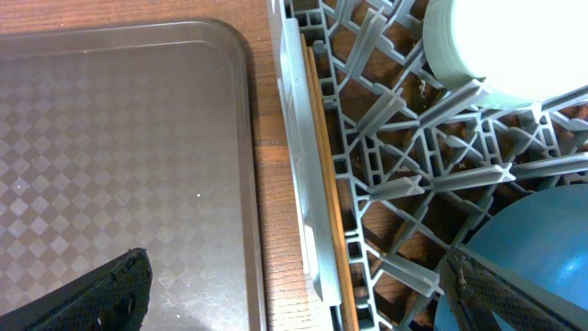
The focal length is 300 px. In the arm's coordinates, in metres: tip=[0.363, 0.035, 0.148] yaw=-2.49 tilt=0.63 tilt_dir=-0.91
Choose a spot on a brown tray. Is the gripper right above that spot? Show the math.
Brown tray: at (127, 153)
Where the gripper would land: (291, 243)
Offset right in the picture: about -0.144 m
Offset up in the picture: about 0.075 m
Picture right, in the arm's axes = (cos(yaw), sin(yaw)) = (cos(-2.49), sin(-2.49)) = (-0.795, -0.606)
Picture up, in the arm's axes = (-sin(yaw), cos(yaw)) = (0.606, -0.795)
Move = offset right * picture right + offset up * picture up = -0.144 * (-0.795, -0.606) + 0.075 * (0.606, -0.795) = (0.160, 0.028) m
Goal = tip + move = (0.363, 0.035) + (0.160, 0.028) = (0.523, 0.063) m
Distance to move = sqrt(0.160^2 + 0.028^2) = 0.162 m
Lined up (within 0.02 m)? 0.162 >= 0.02, so no
